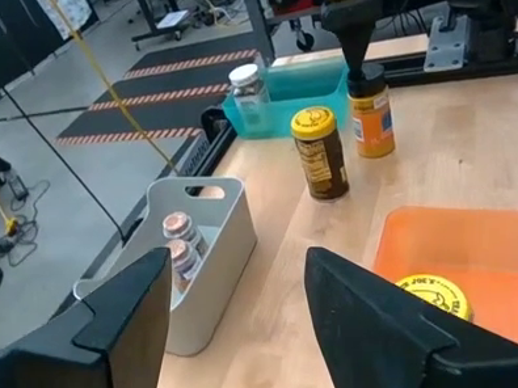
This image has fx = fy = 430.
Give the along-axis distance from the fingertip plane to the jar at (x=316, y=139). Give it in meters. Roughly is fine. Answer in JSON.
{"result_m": 0.37}
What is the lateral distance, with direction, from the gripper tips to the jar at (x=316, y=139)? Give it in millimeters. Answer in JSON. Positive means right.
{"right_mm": 119}
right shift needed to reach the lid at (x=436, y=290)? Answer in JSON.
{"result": true}
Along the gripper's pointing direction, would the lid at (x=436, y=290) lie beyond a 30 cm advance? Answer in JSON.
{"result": false}
